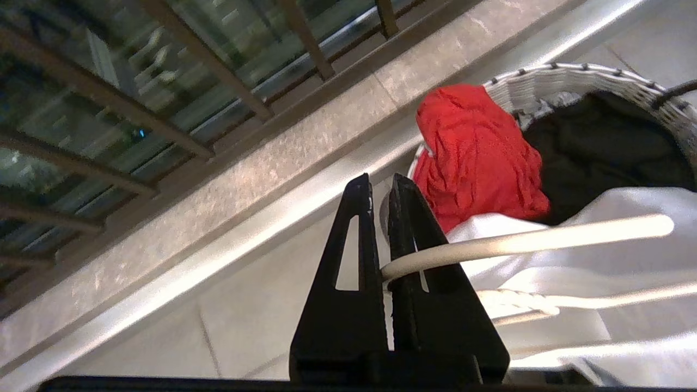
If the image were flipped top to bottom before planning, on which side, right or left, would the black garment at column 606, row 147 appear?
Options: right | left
right
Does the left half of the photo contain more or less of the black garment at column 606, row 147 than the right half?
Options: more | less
less
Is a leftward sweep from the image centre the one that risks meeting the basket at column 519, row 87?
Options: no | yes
no
